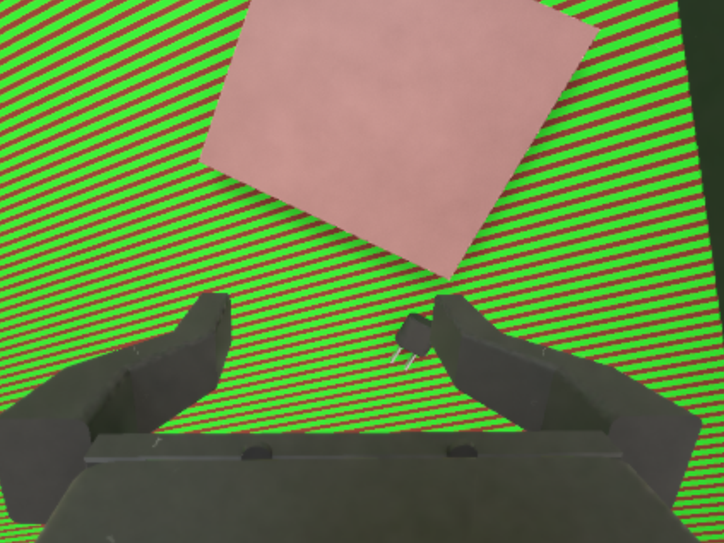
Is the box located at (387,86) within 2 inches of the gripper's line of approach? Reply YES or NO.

NO.

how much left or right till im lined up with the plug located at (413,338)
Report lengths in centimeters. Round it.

Right 7 centimeters.

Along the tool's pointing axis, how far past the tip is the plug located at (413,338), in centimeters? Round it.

16 centimeters.

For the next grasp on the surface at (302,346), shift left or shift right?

Left.

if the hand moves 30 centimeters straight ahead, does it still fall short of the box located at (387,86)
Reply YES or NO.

NO.

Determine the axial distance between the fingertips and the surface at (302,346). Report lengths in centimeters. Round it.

19 centimeters.

